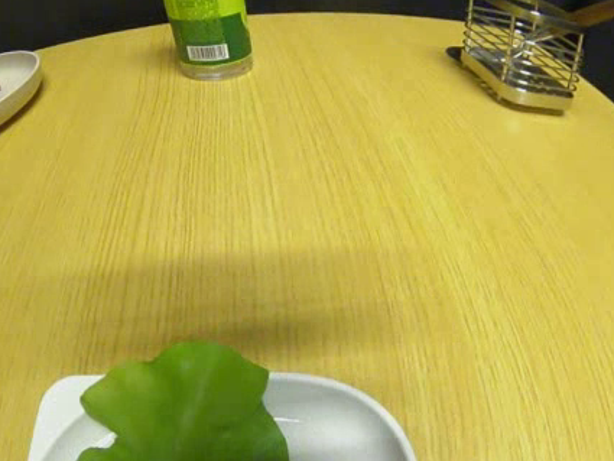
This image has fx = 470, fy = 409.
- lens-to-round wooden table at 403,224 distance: 24.9cm
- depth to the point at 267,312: 20.6cm
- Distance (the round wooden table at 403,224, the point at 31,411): 21.0cm
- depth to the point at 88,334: 19.5cm
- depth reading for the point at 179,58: 37.3cm
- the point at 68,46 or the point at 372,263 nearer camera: The point at 372,263
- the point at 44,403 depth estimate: 16.2cm
